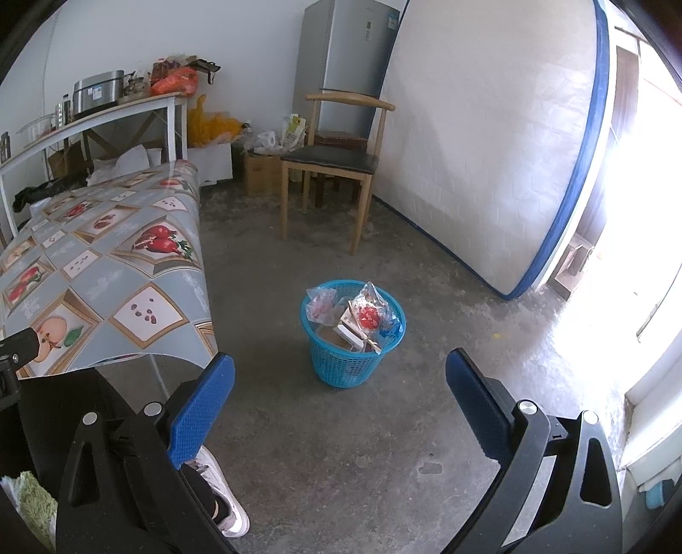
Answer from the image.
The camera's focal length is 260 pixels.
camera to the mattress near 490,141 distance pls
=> 97.1cm.
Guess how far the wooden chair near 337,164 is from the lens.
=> 98.3cm.
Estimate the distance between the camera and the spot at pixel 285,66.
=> 169.5cm.
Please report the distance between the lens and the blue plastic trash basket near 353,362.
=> 56.0cm.
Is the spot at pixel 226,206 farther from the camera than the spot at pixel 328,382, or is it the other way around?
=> The spot at pixel 226,206.
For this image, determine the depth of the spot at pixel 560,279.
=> 124.2cm.
